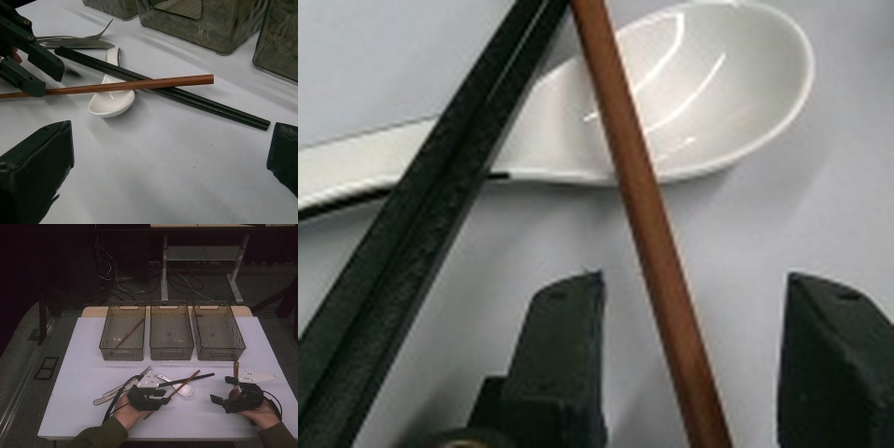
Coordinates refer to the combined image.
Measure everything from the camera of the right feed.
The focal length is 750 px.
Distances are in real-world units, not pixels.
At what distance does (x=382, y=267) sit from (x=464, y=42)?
0.080 metres

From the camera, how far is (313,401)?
0.093 meters

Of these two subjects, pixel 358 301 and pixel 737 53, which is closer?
pixel 358 301

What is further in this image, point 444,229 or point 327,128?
point 327,128

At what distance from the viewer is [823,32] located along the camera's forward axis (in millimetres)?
198

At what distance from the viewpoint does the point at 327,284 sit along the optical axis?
0.134 metres

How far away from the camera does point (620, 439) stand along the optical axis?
12.3 cm

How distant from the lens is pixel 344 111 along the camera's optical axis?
15.9 cm

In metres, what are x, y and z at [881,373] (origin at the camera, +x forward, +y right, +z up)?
(0.073, 0.029, -0.015)

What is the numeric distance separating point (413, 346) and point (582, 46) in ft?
0.231

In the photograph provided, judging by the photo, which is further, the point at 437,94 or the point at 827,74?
the point at 827,74

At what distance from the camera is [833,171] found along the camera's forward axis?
0.168 meters

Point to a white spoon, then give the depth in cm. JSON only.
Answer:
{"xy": [658, 84], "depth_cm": 16.1}

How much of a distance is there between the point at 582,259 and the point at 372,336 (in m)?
0.050

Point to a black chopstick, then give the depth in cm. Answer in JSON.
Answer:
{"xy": [396, 239], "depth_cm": 11.6}

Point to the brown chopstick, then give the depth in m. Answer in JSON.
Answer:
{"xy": [658, 280], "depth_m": 0.103}

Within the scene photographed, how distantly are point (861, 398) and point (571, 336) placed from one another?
0.105 ft

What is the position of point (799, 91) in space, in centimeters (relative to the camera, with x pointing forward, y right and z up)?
(14.9, 4.0, 2.6)

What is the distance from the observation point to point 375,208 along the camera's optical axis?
0.145 metres

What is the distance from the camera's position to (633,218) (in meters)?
0.114
